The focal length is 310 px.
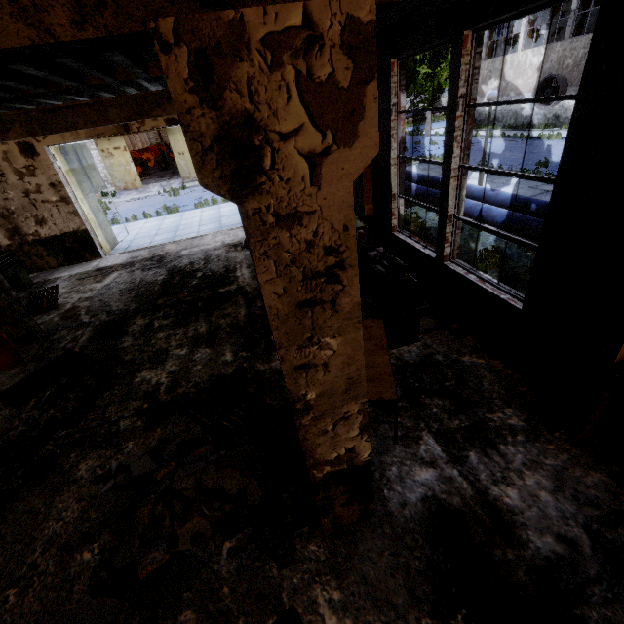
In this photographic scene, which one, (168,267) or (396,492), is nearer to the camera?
(396,492)

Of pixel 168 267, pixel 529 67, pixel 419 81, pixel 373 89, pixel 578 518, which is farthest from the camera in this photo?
pixel 529 67

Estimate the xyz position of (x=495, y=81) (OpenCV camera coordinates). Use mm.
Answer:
(16328, -20486, 27719)

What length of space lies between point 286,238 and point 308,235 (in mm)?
115

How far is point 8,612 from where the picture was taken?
9.84ft

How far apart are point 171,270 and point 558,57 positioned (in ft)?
100

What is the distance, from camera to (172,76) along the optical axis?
1137 millimetres

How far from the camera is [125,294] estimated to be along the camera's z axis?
8906 millimetres

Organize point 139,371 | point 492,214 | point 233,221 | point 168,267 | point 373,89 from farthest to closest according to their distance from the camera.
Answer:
point 233,221
point 168,267
point 492,214
point 139,371
point 373,89

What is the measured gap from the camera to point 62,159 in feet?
35.7

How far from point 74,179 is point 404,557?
14512mm

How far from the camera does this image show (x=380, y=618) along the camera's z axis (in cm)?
260

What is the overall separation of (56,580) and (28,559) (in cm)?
51

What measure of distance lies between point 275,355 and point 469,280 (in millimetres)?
3523

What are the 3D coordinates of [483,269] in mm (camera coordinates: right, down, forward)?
(3963, -982, 7227)

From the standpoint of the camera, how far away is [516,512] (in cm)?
310

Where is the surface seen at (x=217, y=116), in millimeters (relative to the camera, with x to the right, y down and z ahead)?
(-371, -771, 1230)

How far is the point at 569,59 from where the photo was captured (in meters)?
21.8

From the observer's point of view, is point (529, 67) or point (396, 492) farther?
point (529, 67)

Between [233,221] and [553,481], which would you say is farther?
[233,221]

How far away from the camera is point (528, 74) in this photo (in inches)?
974

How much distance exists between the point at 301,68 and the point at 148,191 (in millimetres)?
29970

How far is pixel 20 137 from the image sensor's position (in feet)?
18.6
